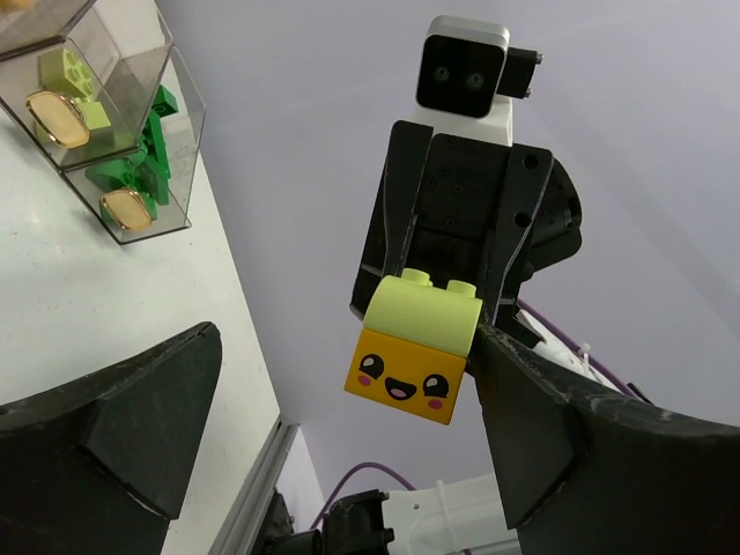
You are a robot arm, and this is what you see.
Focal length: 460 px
how much further does the gripper need to advance to be level with the lime brick at (x=67, y=75)
(Unit: cm) Roughly is fine.
about 21 centimetres
If the gripper were to line up with the lime brick at (x=67, y=75), would it shift left or right?
left
does the gripper need to shift left to line up with the orange-yellow smiley-face brick at (x=405, y=376)
no
